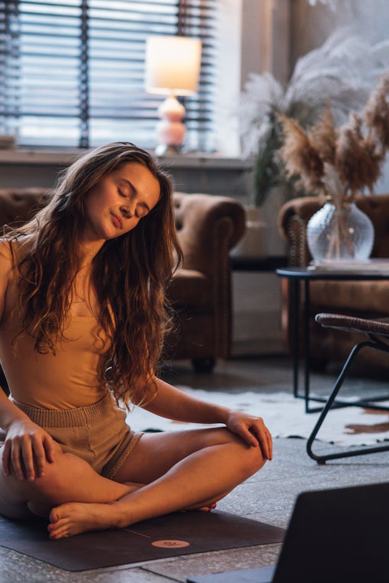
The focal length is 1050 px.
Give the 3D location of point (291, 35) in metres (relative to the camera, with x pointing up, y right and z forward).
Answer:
(1.48, 0.56, 6.04)

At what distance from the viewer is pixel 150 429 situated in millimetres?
3120

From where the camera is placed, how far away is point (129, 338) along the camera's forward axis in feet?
7.00

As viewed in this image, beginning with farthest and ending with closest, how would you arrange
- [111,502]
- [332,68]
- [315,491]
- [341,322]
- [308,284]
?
[332,68]
[308,284]
[341,322]
[111,502]
[315,491]

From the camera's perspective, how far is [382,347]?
2.88 metres

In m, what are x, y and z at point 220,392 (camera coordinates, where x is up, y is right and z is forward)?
(-0.38, 0.10, 3.95)

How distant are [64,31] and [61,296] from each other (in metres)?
3.85

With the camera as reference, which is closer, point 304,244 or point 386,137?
point 386,137

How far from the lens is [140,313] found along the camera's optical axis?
7.11 feet

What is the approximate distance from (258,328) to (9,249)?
3.96 m

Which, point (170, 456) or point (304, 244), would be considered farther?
point (304, 244)

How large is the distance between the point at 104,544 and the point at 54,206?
0.66 metres

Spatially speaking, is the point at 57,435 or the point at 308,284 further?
the point at 308,284

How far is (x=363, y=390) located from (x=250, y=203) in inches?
81.3

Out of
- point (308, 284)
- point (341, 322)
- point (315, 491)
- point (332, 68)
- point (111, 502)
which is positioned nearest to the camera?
point (315, 491)

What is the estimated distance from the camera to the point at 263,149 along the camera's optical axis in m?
5.47

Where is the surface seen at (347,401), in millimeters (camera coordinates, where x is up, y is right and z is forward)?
(-383, 532, 3624)

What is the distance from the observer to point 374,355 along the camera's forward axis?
424 centimetres

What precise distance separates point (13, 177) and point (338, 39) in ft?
6.12

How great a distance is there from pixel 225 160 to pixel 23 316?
3895 millimetres

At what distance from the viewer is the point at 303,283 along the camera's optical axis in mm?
4712

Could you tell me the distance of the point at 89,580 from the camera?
169 centimetres

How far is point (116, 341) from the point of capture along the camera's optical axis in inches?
83.7
